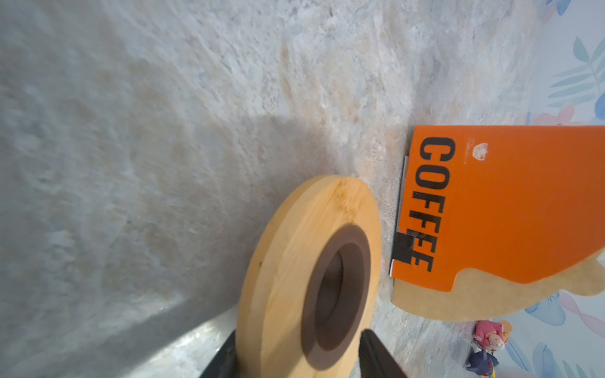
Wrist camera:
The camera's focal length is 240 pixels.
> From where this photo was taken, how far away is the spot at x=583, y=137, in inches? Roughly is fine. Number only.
5
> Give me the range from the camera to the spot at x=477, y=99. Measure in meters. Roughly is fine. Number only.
0.27
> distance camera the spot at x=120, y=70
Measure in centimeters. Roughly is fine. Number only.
8
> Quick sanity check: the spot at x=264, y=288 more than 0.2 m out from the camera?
nope
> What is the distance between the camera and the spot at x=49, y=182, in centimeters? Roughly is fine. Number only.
7
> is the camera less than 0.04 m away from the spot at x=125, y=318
nope
